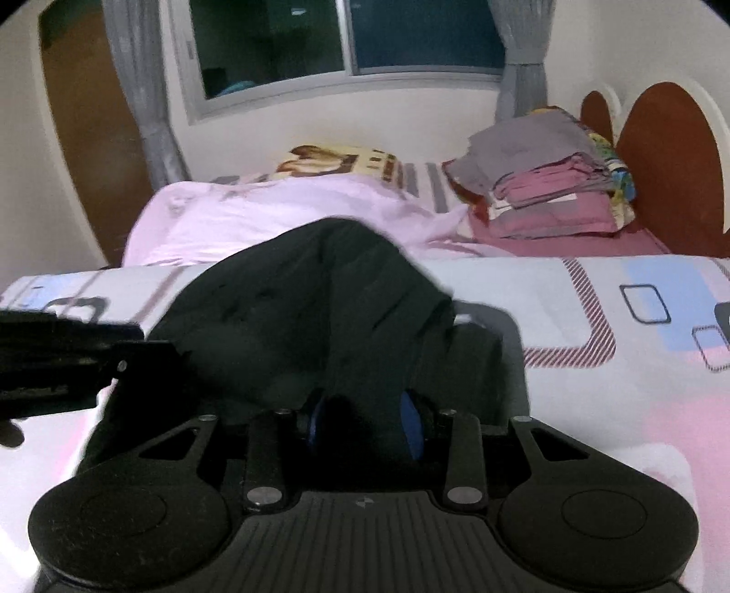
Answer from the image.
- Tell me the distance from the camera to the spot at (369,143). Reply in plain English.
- The spot at (369,143) is at a depth of 149.1 cm.
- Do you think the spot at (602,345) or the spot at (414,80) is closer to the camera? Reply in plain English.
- Of the spot at (602,345) and the spot at (414,80), the one in front from the camera's view is the spot at (602,345).
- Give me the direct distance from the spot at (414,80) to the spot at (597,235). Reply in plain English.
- A string stretched from the spot at (414,80) to the spot at (597,235) would measure 106.1 cm.
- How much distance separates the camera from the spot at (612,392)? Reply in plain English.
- Relative to the camera, the spot at (612,392) sits at a depth of 22.6 cm.
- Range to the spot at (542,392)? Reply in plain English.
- From the viewpoint of this photo, the spot at (542,392) is 24.2 cm away.
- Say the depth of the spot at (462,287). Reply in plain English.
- The spot at (462,287) is at a depth of 34.8 cm.
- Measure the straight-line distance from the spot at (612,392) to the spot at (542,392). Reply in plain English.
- Going straight from the spot at (612,392) to the spot at (542,392) covers 6.8 cm.
